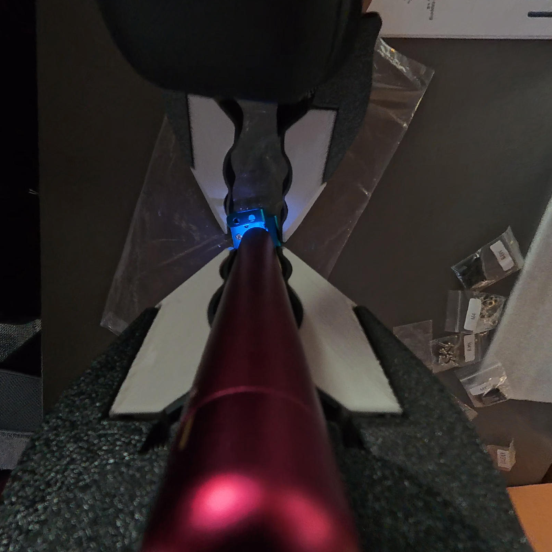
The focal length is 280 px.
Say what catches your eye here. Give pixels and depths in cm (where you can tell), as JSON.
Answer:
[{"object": "dark red electric screwdriver", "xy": [249, 413], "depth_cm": 4.7}, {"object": "bracket", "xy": [241, 224]}, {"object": "plastic sheet", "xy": [159, 235], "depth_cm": 22.8}]

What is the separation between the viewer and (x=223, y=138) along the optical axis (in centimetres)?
14.8

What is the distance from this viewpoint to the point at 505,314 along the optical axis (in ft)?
0.940

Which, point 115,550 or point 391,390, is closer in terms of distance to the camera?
point 115,550

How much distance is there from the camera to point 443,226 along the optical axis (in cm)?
25.8

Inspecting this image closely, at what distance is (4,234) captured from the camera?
247 millimetres

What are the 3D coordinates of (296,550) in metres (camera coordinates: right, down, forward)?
(0.002, 0.035, 0.035)

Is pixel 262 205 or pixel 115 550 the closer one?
pixel 115 550

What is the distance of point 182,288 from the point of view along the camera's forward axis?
100 millimetres

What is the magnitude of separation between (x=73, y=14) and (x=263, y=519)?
0.292 metres

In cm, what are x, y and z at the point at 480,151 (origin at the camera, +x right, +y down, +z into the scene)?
(16.8, -10.3, 24.4)

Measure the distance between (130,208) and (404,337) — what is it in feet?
0.917

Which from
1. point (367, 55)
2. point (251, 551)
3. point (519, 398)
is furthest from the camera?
point (519, 398)

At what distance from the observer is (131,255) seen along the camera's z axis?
23.0cm

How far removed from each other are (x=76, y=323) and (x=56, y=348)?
34 millimetres

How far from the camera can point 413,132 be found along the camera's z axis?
0.233 metres

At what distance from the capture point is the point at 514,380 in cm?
30.8

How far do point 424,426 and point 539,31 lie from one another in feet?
1.036
